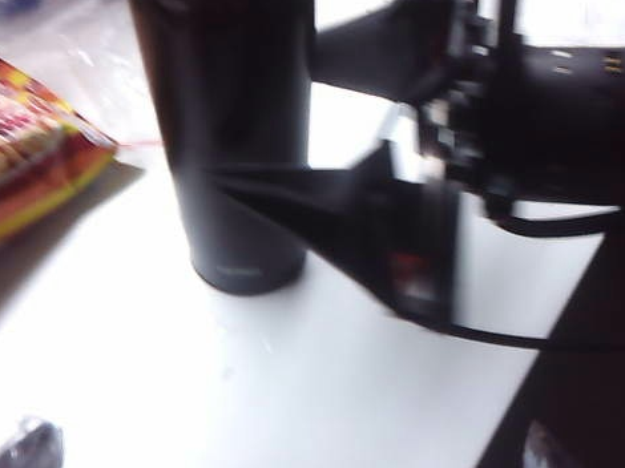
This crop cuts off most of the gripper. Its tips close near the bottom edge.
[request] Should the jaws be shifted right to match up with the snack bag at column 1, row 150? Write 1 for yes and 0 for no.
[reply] 0
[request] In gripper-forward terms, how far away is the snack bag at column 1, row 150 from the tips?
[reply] approx. 8.2 in
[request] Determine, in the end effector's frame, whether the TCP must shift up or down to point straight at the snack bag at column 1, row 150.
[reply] down
